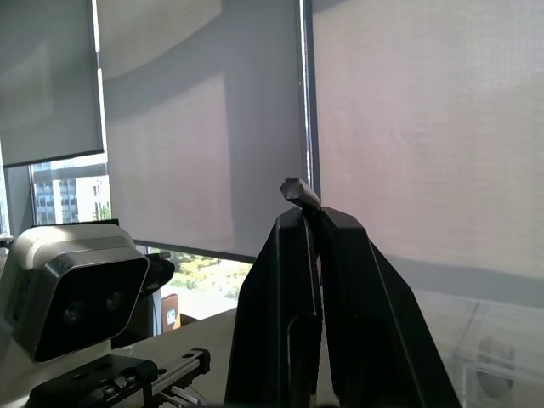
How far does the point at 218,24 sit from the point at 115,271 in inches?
35.34

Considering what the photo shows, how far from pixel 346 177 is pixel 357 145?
0.226ft

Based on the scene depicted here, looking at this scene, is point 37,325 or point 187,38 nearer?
point 37,325

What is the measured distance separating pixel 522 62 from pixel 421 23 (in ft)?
0.57

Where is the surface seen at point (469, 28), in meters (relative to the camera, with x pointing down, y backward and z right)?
(-0.280, -0.528, 0.319)

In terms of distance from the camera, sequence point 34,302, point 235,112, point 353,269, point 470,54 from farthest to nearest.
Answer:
point 235,112 > point 470,54 > point 34,302 > point 353,269

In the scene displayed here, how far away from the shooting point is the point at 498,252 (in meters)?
0.56

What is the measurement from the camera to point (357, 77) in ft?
2.18

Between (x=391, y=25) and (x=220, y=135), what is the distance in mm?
488

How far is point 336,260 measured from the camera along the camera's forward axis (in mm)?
71

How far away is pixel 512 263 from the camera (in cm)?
54.6

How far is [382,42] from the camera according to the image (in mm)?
624

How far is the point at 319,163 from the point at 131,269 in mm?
635

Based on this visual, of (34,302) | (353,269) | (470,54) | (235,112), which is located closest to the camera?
(353,269)

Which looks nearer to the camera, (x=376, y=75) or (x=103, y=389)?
(x=103, y=389)

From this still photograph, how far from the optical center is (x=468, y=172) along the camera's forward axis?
569 millimetres

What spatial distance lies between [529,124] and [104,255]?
61.5 centimetres

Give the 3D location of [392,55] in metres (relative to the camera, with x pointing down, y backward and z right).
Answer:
(-0.275, -0.615, 0.228)

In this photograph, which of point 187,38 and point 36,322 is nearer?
point 36,322

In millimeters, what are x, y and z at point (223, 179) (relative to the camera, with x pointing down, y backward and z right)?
(-68, -928, -125)

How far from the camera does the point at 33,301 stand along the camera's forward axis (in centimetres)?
11.8

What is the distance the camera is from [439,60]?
0.56 metres

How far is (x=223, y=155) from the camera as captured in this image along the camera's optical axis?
3.006 ft
